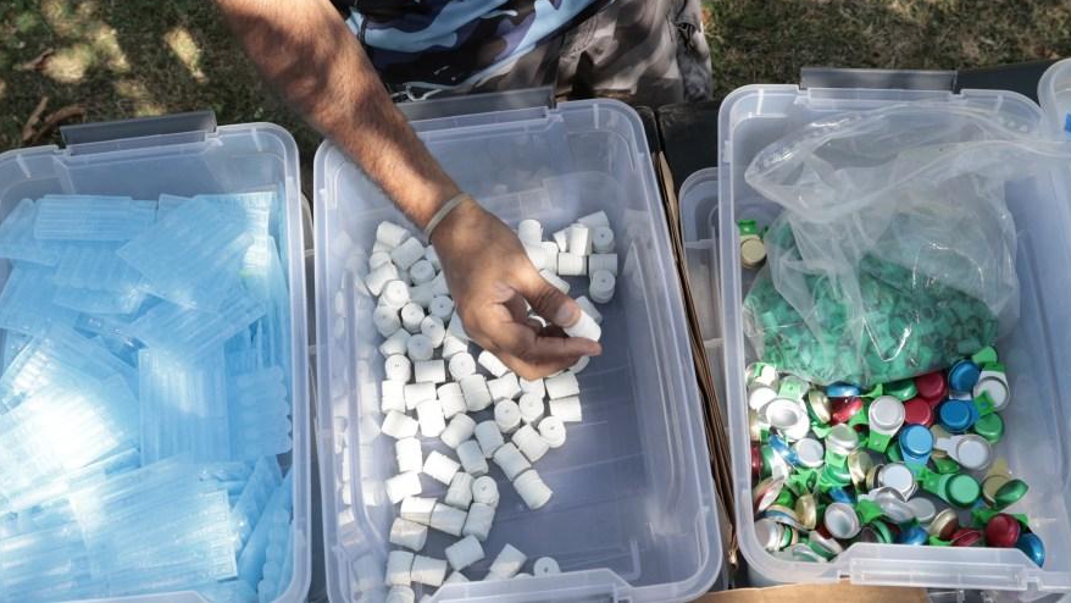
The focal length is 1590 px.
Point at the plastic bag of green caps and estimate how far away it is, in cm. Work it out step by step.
Pixel: (891, 241)
Edge pixels: (769, 360), (1008, 123)
Size in the image = √((1008 − 769)² + (360 − 123)²) = 337 px
Real size ≈ 33.7 cm
Distance from the camera = focal length × real size / size in the image = 1590 × 33.7 / 337 = 159.0 cm
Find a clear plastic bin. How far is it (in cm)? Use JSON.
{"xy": [1031, 359], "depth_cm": 158.5}
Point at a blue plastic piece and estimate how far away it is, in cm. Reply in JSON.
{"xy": [56, 435], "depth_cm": 156.7}
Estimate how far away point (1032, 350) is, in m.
1.587
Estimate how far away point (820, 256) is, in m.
1.576
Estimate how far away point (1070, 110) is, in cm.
169.9
